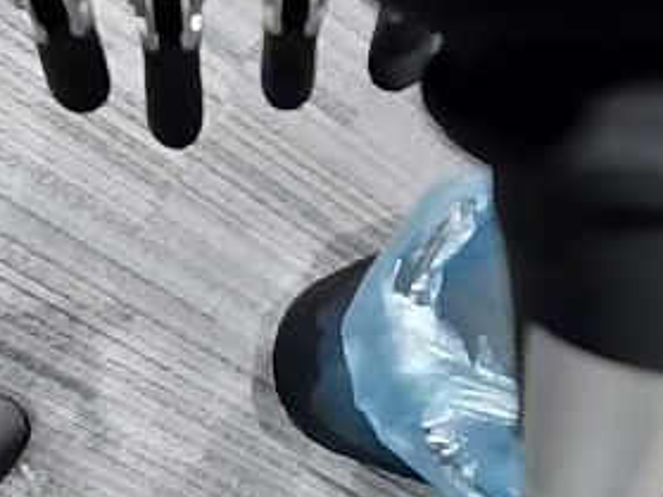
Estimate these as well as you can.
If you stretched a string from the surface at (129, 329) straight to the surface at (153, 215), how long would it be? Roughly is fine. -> 4 in
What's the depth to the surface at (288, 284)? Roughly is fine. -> 25 in
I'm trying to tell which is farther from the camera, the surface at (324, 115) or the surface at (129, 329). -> the surface at (324, 115)
